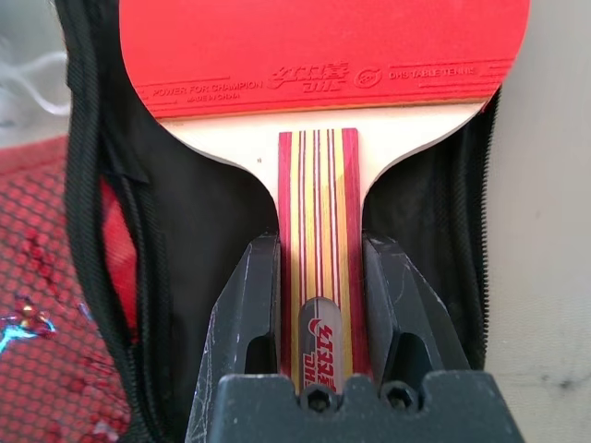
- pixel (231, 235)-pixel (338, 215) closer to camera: Pixel (338, 215)
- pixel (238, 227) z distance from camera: 13.2 cm
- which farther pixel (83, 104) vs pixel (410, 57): Pixel (83, 104)
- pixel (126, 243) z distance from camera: 13.3 cm
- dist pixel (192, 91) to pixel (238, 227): 4.8 cm
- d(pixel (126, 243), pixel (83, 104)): 5.7 cm
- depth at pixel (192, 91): 11.3 cm
